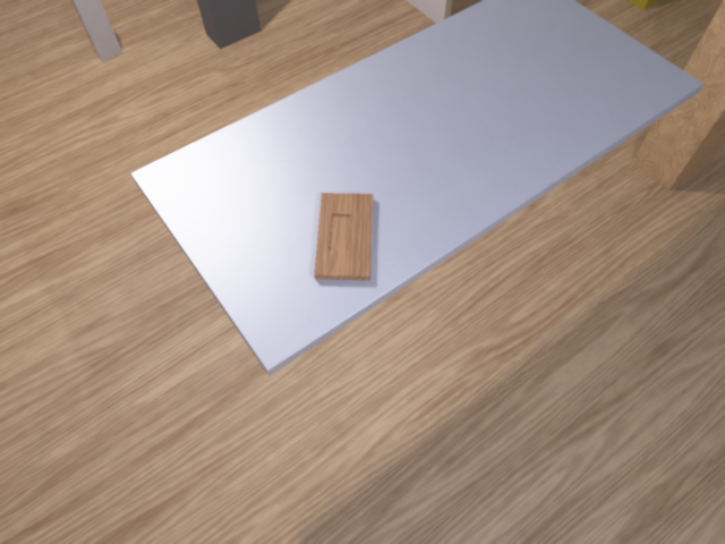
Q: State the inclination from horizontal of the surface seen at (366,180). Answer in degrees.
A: 0 degrees
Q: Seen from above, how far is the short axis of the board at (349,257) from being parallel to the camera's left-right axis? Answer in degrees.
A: 3 degrees
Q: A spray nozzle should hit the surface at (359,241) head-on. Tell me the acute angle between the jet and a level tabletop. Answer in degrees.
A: 90 degrees
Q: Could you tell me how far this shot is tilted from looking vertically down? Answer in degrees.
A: 32 degrees
